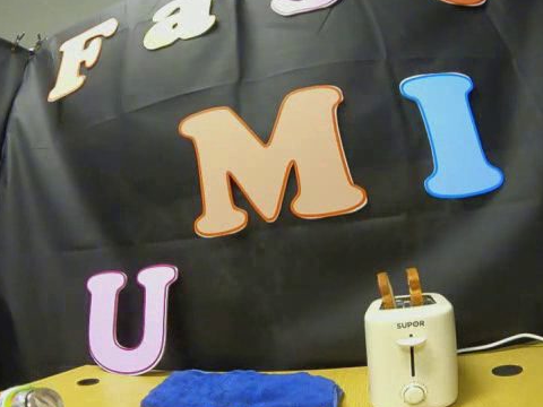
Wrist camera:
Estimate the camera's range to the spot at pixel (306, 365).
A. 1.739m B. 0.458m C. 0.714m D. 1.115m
C.
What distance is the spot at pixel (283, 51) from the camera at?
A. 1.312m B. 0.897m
B.
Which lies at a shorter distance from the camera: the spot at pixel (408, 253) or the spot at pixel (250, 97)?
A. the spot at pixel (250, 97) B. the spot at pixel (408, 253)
B.
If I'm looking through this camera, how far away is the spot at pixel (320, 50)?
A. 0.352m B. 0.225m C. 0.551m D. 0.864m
D.
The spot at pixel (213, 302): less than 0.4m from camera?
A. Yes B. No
B.
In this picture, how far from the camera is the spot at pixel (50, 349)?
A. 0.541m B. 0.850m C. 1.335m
B.
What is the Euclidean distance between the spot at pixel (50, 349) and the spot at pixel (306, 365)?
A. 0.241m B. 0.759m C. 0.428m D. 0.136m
B.
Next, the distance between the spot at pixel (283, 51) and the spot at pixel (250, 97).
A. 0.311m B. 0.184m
B.
